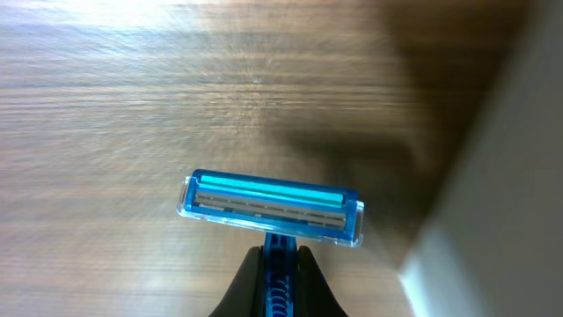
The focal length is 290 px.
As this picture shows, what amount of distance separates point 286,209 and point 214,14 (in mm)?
62

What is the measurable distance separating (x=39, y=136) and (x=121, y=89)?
4.2 centimetres

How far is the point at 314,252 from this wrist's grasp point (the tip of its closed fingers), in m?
0.065

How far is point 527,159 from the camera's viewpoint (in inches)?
4.75

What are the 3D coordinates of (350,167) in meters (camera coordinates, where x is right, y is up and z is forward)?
(0.029, -0.004, 0.122)

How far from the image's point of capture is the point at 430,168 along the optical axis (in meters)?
0.124

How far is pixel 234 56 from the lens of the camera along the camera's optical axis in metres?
0.094

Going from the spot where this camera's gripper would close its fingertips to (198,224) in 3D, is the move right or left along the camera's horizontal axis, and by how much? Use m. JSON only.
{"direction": "left", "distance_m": 0.040}

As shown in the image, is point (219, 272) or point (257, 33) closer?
point (257, 33)

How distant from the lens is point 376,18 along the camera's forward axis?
8.9 cm

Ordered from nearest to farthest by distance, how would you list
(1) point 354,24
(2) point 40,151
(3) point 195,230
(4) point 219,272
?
(1) point 354,24
(2) point 40,151
(3) point 195,230
(4) point 219,272

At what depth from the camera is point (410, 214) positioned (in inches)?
5.51

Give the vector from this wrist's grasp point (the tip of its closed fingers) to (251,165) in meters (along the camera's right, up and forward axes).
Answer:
(-0.012, 0.031, 0.025)

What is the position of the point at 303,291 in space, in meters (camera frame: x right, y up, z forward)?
(0.005, -0.030, 0.065)

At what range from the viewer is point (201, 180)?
3.16 inches

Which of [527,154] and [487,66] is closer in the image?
[487,66]

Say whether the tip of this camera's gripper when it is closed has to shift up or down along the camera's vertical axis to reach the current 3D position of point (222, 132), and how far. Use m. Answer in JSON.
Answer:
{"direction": "up", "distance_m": 0.044}

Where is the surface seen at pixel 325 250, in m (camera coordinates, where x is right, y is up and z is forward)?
(0.023, -0.049, 0.155)

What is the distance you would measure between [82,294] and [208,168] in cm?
13.3

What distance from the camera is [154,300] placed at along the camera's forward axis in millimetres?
179

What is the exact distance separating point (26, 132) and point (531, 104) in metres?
0.191

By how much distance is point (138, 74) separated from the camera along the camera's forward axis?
0.097 m

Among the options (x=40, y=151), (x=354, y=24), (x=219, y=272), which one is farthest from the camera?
(x=219, y=272)

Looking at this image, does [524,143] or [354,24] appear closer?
[354,24]

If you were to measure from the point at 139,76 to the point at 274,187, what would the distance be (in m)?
0.063

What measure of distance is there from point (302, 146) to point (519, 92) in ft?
0.269

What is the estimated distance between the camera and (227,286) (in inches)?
6.80
